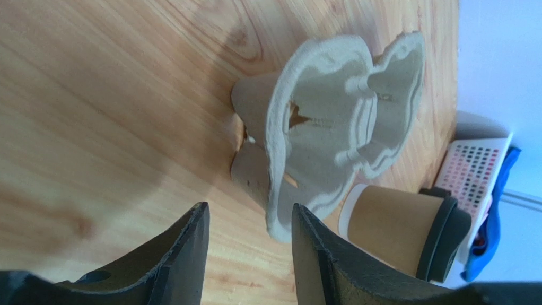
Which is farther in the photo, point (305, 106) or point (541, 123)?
point (541, 123)

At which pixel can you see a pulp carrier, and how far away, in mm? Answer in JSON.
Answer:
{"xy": [322, 135], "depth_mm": 221}

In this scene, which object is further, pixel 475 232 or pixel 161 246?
pixel 475 232

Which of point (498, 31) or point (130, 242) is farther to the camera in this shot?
point (498, 31)

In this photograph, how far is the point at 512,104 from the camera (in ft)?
2.171

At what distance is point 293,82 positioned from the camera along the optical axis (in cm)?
14.3

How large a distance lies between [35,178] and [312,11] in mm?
181

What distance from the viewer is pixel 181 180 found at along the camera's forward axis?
0.167 m

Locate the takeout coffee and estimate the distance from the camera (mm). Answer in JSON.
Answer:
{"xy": [398, 231], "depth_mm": 316}

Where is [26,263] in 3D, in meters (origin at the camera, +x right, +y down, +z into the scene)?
(-0.088, 0.040, 0.116)

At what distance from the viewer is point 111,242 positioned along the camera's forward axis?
143 mm

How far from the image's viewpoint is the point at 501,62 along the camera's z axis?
22.97 inches

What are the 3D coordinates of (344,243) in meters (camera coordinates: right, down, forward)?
(0.021, 0.027, 0.101)

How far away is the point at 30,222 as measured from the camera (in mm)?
114

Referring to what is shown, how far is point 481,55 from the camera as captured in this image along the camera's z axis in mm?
587

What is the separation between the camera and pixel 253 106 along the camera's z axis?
0.157 meters

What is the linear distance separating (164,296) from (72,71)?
87mm

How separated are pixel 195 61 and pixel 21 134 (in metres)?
0.077

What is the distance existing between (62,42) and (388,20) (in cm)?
28.9
